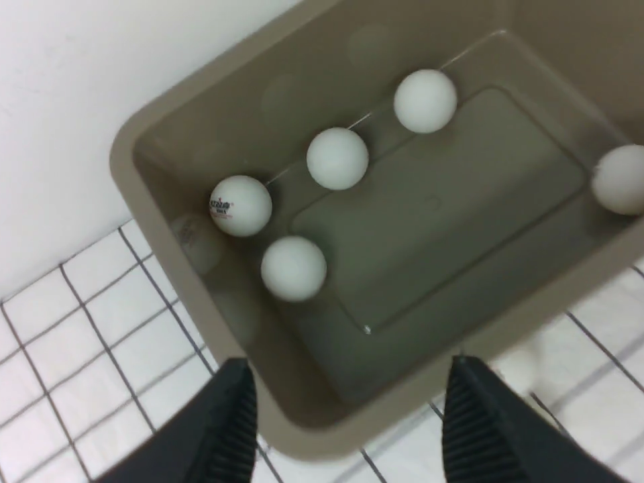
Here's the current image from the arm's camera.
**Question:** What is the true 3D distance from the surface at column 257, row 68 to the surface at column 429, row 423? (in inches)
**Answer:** 8.8 in or so.

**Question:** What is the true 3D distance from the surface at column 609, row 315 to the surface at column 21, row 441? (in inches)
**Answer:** 14.2 in or so.

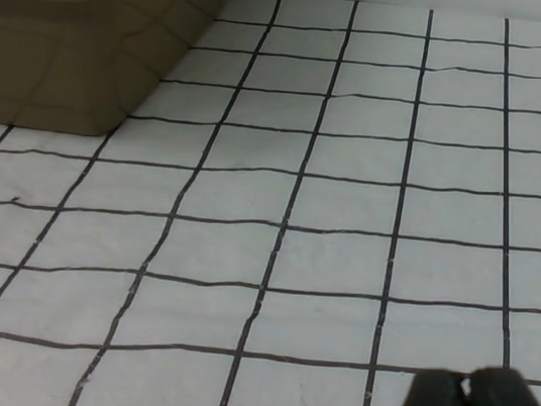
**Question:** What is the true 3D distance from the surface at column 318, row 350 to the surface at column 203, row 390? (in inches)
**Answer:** 1.7 in or so.

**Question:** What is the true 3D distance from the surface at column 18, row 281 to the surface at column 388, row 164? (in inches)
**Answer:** 6.6 in or so.

